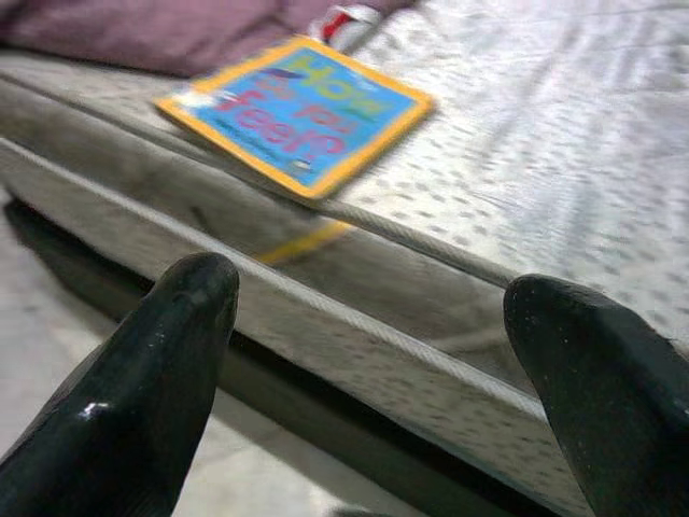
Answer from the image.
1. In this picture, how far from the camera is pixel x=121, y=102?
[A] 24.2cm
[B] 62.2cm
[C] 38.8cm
C
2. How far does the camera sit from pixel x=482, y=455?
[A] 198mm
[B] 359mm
B
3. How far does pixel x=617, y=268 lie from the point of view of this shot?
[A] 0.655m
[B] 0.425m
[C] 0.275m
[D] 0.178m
C
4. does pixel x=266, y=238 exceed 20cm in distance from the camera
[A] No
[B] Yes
B
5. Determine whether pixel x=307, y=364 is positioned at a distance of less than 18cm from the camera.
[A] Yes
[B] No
B
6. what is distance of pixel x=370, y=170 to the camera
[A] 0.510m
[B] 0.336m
B
